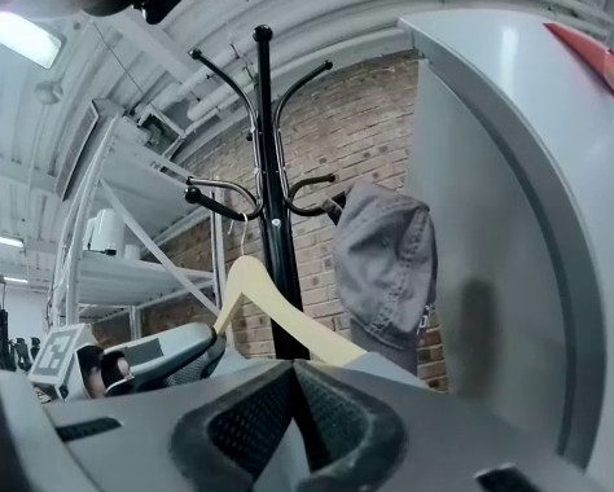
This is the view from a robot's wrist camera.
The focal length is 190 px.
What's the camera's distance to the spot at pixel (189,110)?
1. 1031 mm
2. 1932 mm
1.
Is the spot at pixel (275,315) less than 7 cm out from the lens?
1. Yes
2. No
2.
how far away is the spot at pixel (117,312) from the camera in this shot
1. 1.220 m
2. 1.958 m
1.
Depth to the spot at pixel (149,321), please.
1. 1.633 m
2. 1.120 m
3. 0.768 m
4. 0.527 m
2.
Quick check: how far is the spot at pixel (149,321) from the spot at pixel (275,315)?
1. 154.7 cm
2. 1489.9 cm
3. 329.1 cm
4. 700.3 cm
1.
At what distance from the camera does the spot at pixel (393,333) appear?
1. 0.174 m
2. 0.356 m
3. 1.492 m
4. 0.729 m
1.
